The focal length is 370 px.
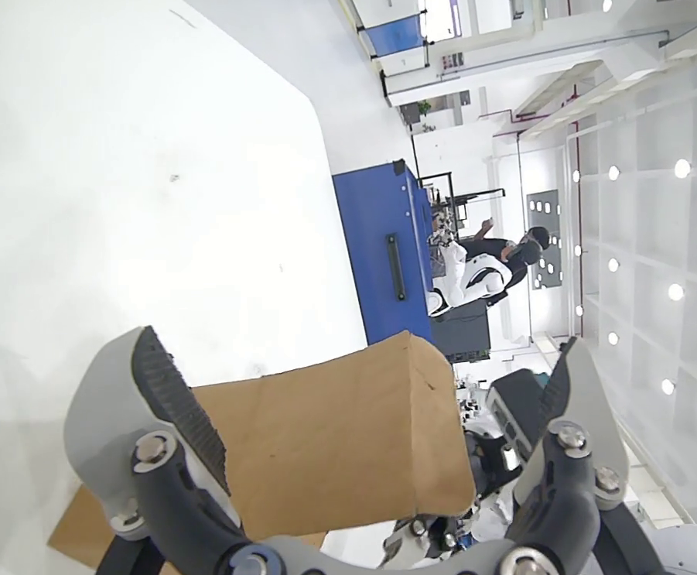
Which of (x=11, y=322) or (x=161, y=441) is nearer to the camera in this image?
(x=161, y=441)

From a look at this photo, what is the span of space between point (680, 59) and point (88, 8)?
6619 mm

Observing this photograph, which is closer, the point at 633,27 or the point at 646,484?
the point at 633,27

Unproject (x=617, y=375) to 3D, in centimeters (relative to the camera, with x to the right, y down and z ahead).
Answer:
(498.7, 159.3, 618.5)

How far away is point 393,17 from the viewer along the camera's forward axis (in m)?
5.06

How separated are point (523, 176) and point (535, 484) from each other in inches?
305.63

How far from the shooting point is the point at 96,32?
0.23 m

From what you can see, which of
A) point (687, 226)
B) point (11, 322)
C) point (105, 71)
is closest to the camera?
point (11, 322)

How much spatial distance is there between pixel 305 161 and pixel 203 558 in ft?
1.79

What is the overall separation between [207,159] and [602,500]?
341 millimetres

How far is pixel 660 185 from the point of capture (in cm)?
489.2

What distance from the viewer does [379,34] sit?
5.33 m

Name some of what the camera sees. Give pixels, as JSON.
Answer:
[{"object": "carton", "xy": [338, 438]}]

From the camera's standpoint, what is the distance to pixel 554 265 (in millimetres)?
6789

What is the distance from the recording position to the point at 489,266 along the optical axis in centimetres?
241.9

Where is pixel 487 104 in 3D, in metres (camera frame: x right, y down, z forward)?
(2.525, -3.325, 6.814)

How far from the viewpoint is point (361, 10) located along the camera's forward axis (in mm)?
4940

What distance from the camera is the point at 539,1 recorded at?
513.6 cm
